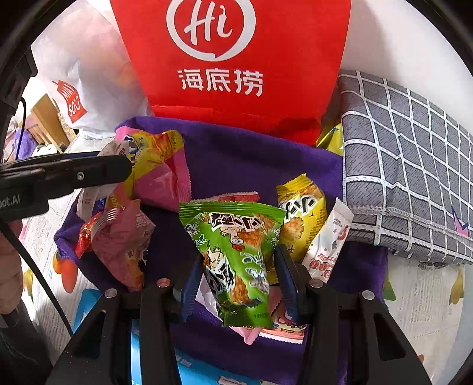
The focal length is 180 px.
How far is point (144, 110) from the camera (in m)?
0.231
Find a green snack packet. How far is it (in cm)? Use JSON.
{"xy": [236, 254], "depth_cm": 8.9}
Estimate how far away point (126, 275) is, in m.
0.125
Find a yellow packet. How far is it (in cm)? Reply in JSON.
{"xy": [301, 207], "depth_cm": 12.1}
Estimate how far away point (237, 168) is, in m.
0.199
